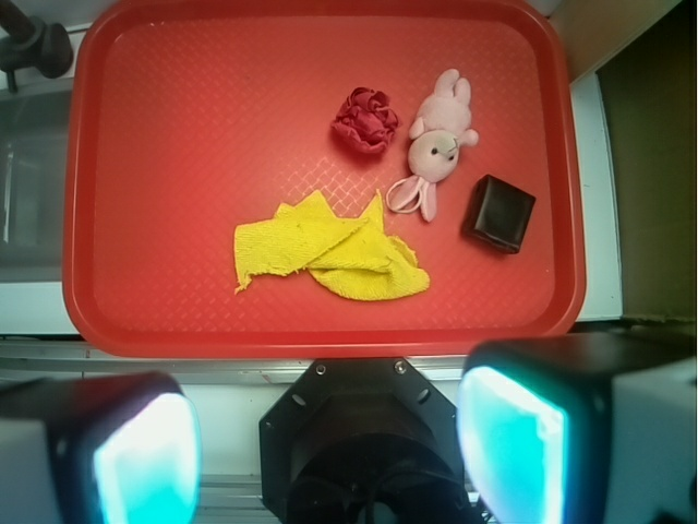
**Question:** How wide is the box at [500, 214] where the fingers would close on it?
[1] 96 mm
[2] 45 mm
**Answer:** 2

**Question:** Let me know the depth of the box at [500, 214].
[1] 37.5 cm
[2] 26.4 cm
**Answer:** 2

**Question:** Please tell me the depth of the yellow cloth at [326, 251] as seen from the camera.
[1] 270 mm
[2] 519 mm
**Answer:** 1

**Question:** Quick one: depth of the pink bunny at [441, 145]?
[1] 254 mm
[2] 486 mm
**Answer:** 1

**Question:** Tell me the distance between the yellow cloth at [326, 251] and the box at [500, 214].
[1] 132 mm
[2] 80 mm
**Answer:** 1

